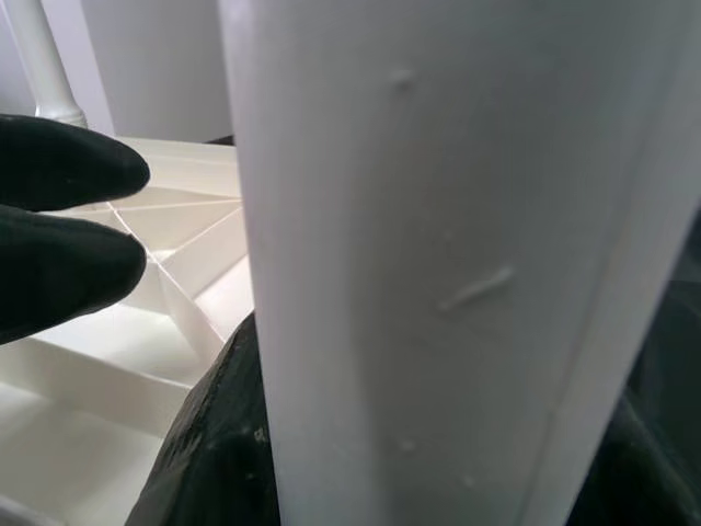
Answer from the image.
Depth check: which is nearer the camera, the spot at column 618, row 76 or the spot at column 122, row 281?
The spot at column 618, row 76.
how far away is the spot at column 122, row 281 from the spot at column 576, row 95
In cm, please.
9.8 cm.
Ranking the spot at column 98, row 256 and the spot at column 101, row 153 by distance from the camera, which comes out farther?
The spot at column 101, row 153.
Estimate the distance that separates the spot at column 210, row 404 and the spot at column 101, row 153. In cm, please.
11.2 cm.
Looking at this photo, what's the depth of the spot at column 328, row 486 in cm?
5.7 cm.
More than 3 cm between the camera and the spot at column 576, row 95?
Yes.
